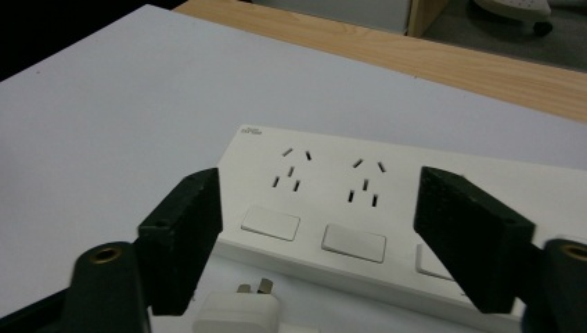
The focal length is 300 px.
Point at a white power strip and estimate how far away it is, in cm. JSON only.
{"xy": [320, 190], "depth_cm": 16.7}
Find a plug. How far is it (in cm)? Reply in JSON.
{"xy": [241, 311], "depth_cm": 12.4}
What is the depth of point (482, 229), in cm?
7.2
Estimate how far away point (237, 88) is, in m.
0.28
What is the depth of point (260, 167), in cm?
18.4
